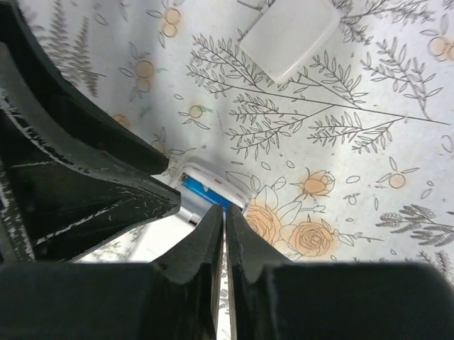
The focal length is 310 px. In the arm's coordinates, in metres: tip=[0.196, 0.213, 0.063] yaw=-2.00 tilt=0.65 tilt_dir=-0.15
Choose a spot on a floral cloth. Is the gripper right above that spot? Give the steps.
Floral cloth: pixel (369, 149)
Spot straight below the gripper: (243, 178)
Error right in the image ≈ 0.077 m
Error up in the image ≈ 0.022 m
Image right, in the arm's axes = (cos(yaw), sin(yaw)) = (cos(-2.00), sin(-2.00)) = (-0.416, -0.909)
Image up, in the arm's axes = (-sin(yaw), cos(yaw)) = (0.909, -0.416)
Move = error right * image right + error up * image up = 0.077 * (-0.416, -0.909) + 0.022 * (0.909, -0.416) = (-0.012, -0.079) m
Target = tip + move = (0.196, 0.213) + (-0.012, -0.079) = (0.184, 0.134) m
Length of the move = sqrt((-0.012)^2 + (-0.079)^2) = 0.080 m
Lined up (within 0.02 m)? 0.080 >= 0.02, so no
